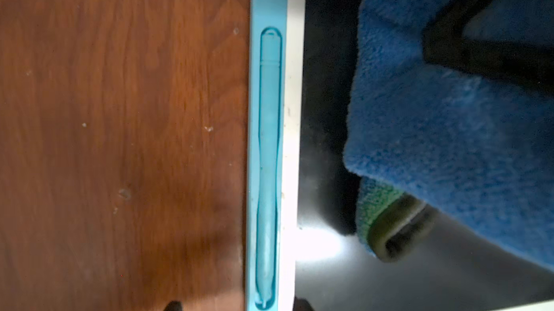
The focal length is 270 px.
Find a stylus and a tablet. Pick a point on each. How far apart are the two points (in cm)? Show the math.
Stylus: at (270, 36), depth ≈ 11.9 cm
Tablet: at (461, 287), depth ≈ 16.0 cm
Difference in the image plane ≈ 17.1 cm
Depth difference = 16.0 − 11.9 = 4.1 cm
Total distance = √(difference in the image plane² + depth difference²) = √(17.1² + 4.1²) = 17.6 cm
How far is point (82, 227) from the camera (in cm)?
11.2
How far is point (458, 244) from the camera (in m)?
0.156
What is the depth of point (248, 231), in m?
0.127
